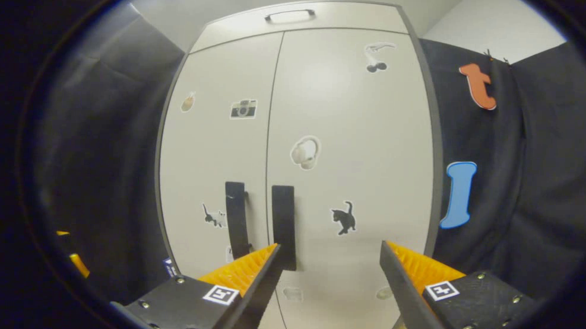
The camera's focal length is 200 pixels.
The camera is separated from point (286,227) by 250 millimeters.
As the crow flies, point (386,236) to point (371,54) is 365 millimeters.
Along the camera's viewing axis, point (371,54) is 274 millimeters out.
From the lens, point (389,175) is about 261 millimeters away.
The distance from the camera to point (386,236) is 257 millimeters.
